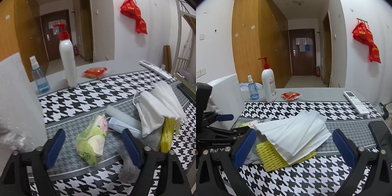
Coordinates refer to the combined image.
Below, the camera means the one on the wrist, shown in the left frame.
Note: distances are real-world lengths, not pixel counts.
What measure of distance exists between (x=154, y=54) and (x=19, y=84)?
210.3 cm

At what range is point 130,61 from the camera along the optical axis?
0.47 m

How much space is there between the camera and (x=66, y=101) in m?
0.24

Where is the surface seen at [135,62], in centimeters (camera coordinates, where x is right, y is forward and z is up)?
(20.3, 45.0, 19.3)

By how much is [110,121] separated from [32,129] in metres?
0.13

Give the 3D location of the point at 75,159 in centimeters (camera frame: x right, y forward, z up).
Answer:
(-3.7, 12.7, -10.3)

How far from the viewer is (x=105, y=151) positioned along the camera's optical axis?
138mm

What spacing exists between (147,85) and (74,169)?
311 mm

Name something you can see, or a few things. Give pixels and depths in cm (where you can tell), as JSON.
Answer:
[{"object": "white foam block", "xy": [2, 98]}, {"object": "counter", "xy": [77, 96], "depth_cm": 24.9}, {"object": "tissue pack", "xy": [92, 141], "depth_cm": 11.8}, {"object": "white roll", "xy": [122, 116], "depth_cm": 17.3}]

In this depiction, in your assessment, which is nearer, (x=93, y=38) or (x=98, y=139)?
(x=98, y=139)

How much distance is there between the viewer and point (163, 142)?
9.6 cm

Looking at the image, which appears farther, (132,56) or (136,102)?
(132,56)

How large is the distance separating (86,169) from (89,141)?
53mm

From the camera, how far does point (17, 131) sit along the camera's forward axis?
0.06m

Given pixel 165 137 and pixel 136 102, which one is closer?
pixel 165 137

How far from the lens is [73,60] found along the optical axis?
0.24m

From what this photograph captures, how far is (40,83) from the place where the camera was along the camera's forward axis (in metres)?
0.26

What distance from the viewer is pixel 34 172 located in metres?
0.04
